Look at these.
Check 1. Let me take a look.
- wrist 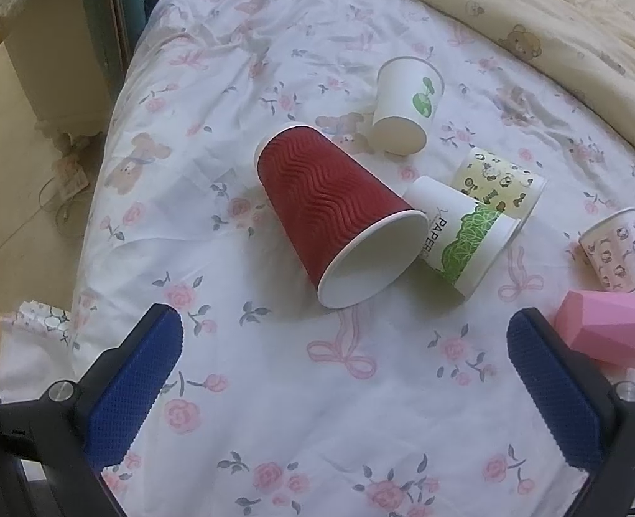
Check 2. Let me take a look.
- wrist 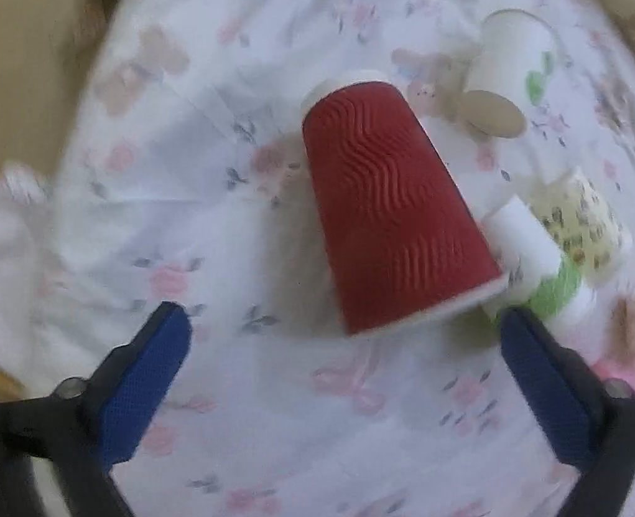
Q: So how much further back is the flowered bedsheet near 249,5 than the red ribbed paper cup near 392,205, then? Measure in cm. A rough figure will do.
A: The flowered bedsheet near 249,5 is more remote from the camera than the red ribbed paper cup near 392,205 by 5 centimetres.
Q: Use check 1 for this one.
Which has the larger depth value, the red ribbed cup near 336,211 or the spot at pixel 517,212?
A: Of the red ribbed cup near 336,211 and the spot at pixel 517,212, the camera is farther from the spot at pixel 517,212.
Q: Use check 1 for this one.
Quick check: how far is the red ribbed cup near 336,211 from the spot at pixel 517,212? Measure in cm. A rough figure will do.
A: Straight-line distance, the red ribbed cup near 336,211 to the spot at pixel 517,212: 15 centimetres.
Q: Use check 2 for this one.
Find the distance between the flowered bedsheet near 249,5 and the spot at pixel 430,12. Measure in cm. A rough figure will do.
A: The actual distance between the flowered bedsheet near 249,5 and the spot at pixel 430,12 is close to 15 centimetres.
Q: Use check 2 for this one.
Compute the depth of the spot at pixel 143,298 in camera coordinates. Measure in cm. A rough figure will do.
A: The distance from the camera to the spot at pixel 143,298 is 19 centimetres.
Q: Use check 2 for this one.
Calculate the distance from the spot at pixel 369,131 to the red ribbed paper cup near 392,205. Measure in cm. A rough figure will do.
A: The vector from the spot at pixel 369,131 to the red ribbed paper cup near 392,205 has a length of 4 centimetres.
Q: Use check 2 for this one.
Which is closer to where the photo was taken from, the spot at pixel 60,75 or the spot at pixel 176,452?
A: Measured from the camera, the closer of the spot at pixel 60,75 and the spot at pixel 176,452 is the spot at pixel 176,452.
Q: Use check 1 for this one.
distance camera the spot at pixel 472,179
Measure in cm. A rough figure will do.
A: The distance from the camera to the spot at pixel 472,179 is 28 centimetres.
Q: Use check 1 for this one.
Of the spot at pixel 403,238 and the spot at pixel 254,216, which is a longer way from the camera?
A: Ranking the spot at pixel 403,238 and the spot at pixel 254,216 by depth, the farther comes out as the spot at pixel 254,216.
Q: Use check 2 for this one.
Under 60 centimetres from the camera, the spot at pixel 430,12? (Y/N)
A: Y.
